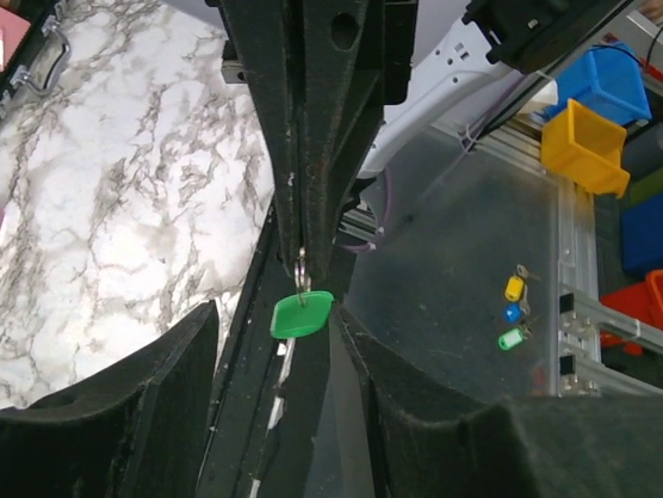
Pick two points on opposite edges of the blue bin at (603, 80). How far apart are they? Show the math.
True size ≈ 16.3 cm
Opposite edges: (558, 98), (642, 79)
Size in pixels = √((642 − 558)² + (98 − 79)²) = 86 px
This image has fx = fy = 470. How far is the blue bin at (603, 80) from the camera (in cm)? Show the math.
Depth = focal length × true size / size in pixels = 470 × 16.3 / 86 = 89.1 cm
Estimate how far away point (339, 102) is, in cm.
14.2
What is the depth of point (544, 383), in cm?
72.4
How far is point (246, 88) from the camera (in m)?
0.74
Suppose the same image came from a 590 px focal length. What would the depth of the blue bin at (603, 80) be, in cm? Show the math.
Depth = focal length × true size / size in pixels = 590 × 16.3 / 86 = 111.8 cm
